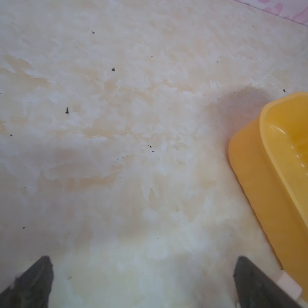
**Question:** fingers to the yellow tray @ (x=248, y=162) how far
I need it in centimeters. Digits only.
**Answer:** 19.3

